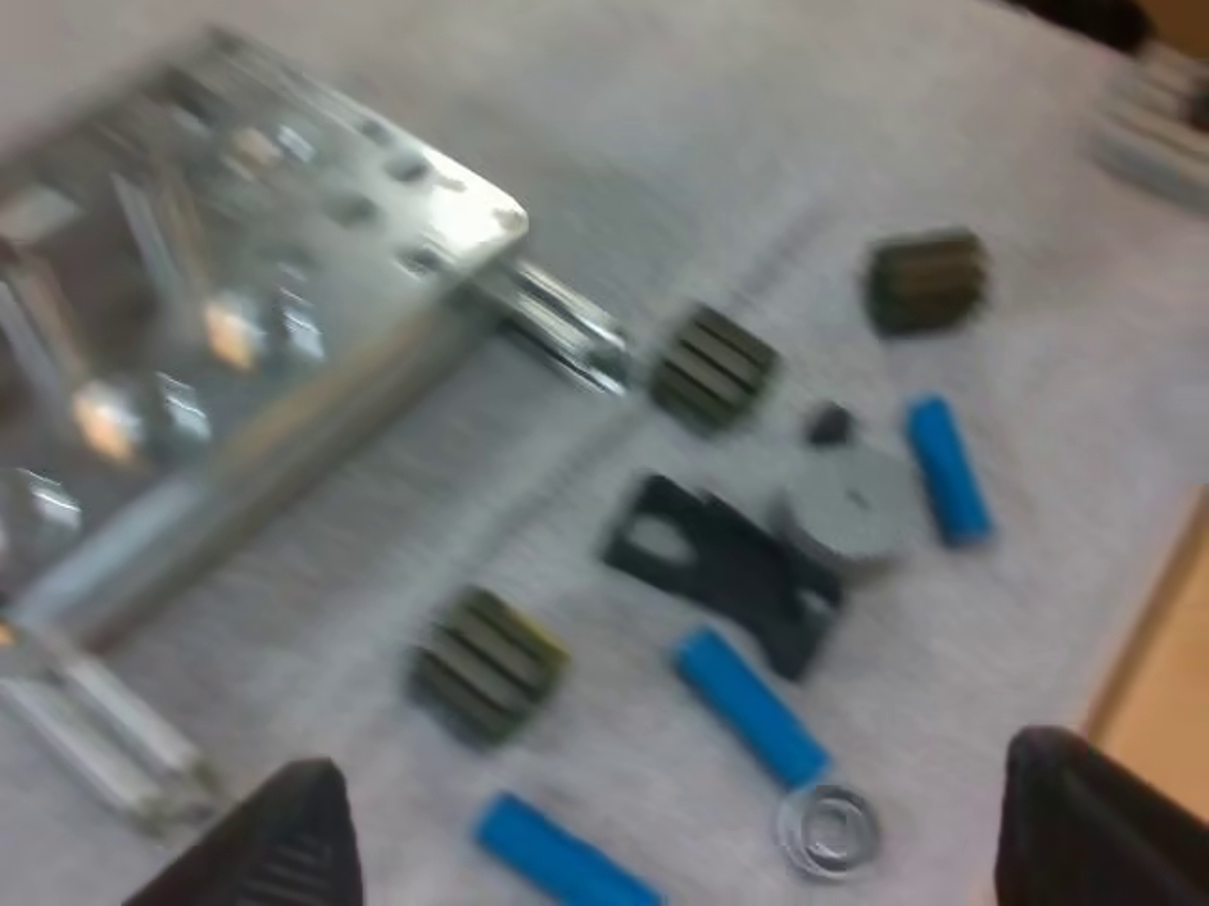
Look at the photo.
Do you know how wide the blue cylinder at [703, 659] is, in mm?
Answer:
17 mm
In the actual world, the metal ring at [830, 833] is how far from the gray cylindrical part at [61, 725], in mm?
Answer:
239 mm
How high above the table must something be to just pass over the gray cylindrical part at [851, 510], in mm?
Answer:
27 mm
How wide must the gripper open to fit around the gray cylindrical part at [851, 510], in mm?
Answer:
44 mm
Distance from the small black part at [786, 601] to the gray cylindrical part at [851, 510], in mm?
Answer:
39 mm
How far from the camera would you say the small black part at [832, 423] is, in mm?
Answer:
442 mm
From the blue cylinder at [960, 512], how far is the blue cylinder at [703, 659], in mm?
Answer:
115 mm
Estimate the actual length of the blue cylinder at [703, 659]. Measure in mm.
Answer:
62 mm
